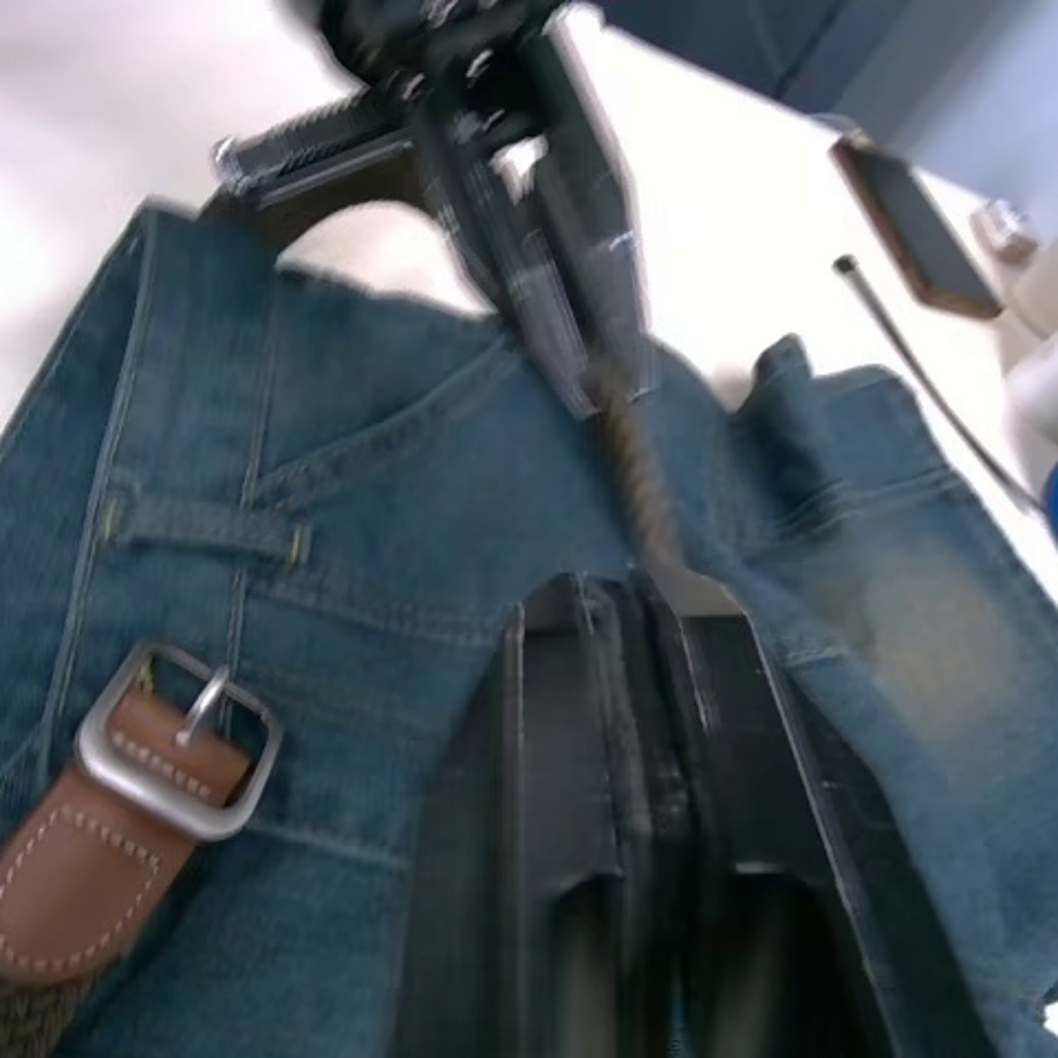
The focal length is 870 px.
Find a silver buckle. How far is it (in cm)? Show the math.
Location: (111, 770)
Opposite edges: (104, 692), (262, 785)
Apparent span = sqrt((262 - 104)**2 + (785 - 692)**2) = 183 px
Actual span ~ 3.9 cm
Distance = focal length * actual span / apparent span = 870 * 3.9 / 183 = 18.5 cm
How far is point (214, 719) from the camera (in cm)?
20.0
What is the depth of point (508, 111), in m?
0.175
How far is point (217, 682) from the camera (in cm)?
20.0
